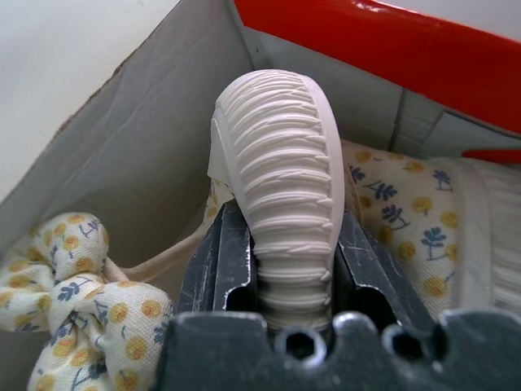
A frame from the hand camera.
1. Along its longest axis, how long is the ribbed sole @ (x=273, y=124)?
The length of the ribbed sole @ (x=273, y=124) is about 63 mm.
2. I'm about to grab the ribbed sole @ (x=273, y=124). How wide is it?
A gripper closing on the ribbed sole @ (x=273, y=124) needs an opening of about 23 mm.
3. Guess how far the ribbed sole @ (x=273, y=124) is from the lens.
The estimated depth of the ribbed sole @ (x=273, y=124) from the camera is 71 mm.
